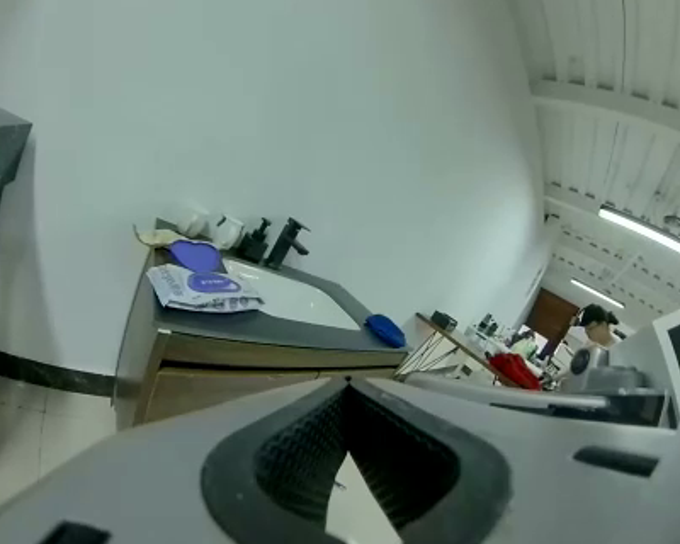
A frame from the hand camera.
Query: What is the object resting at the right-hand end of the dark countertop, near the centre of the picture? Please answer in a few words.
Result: A blue, rounded, flattened object
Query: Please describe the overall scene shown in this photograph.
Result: The wide-angle view shows a vanity with a white basin and a dark countertop set against a plain pale wall, with several items resting on it. To the right, the room extends into a cluttered work area with a person and assorted equipment beneath a white ceiling with strip lights. Part of the gripper occupies the bottom of the image.
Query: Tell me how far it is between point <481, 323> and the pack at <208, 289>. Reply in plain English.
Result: Close to 3303 millimeters.
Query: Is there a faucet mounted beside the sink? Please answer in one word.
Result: Yes
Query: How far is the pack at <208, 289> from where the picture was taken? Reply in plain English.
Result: Close to 430 millimeters.
